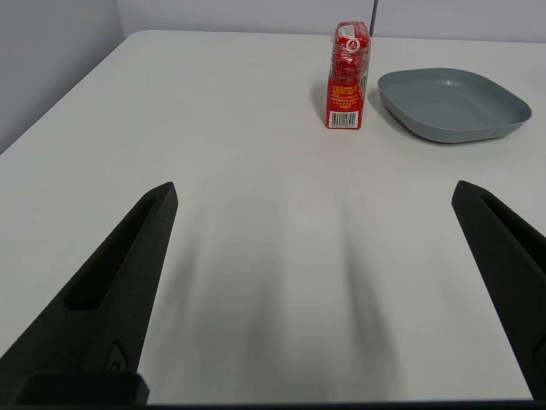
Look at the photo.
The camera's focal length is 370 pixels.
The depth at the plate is 0.406 m.
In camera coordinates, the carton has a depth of 0.320 m.
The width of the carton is 0.034 m.
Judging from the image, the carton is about 0.094 m long.
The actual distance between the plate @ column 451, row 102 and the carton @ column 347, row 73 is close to 0.154 m.
